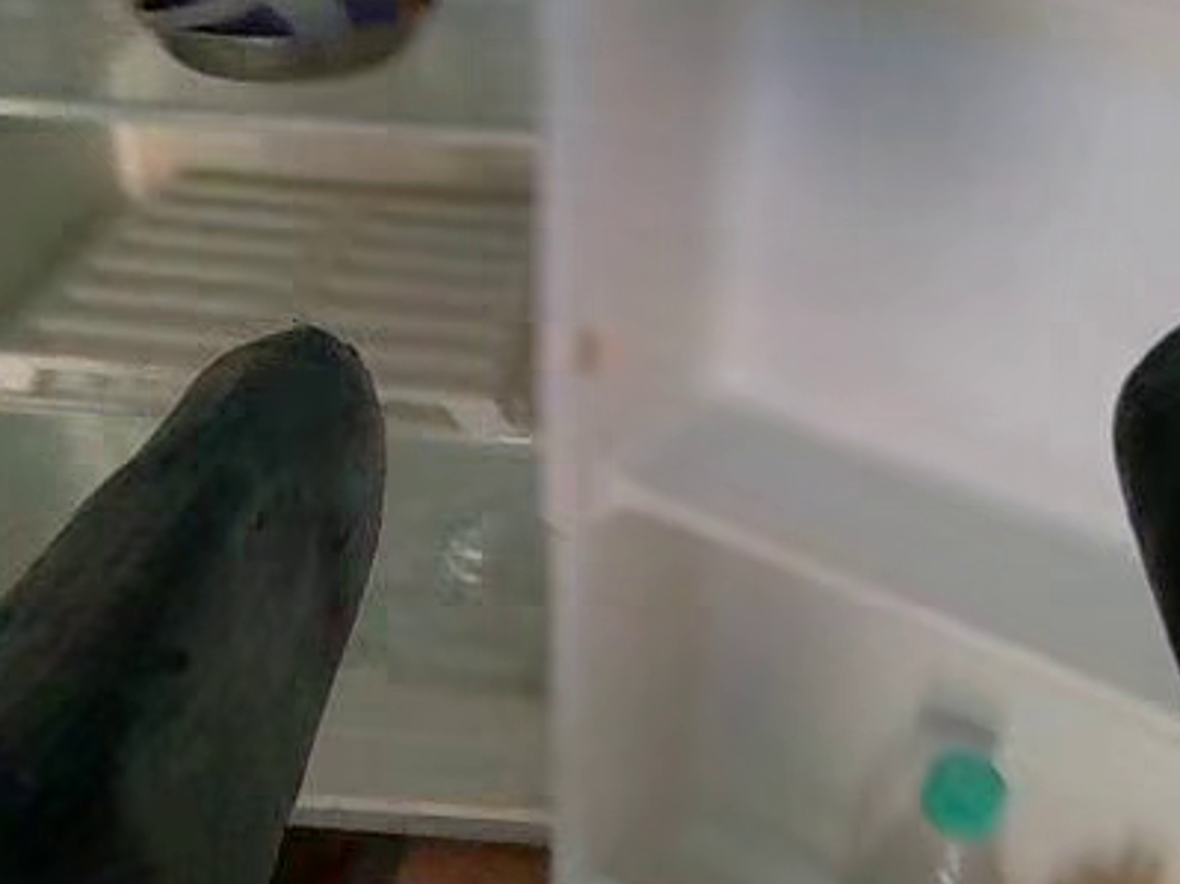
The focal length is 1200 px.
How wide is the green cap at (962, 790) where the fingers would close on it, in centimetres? About 2.9 centimetres
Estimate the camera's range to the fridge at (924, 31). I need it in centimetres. About 33.0 centimetres
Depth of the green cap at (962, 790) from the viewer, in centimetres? About 42.6 centimetres
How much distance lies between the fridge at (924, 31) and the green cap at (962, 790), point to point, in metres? About 0.267 metres
